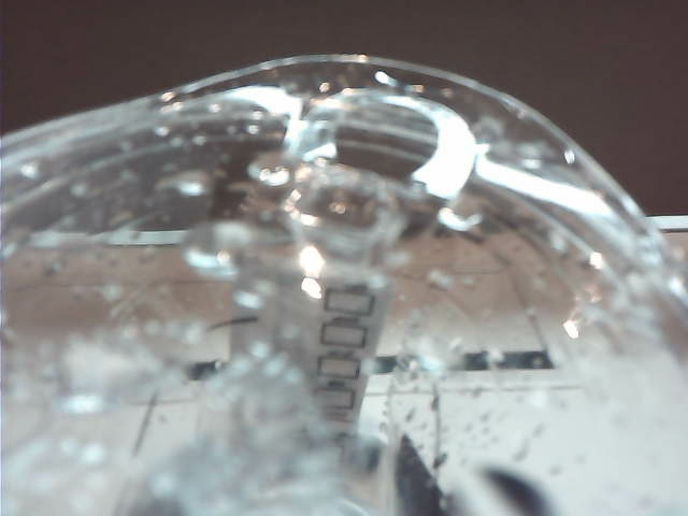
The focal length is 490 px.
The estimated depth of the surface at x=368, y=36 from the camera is 29 cm.
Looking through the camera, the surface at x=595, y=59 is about 31 cm away.
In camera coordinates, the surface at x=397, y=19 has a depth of 29 cm.
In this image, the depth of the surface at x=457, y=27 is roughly 29 cm.
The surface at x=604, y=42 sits 30 cm from the camera.
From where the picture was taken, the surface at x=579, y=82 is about 32 cm away.
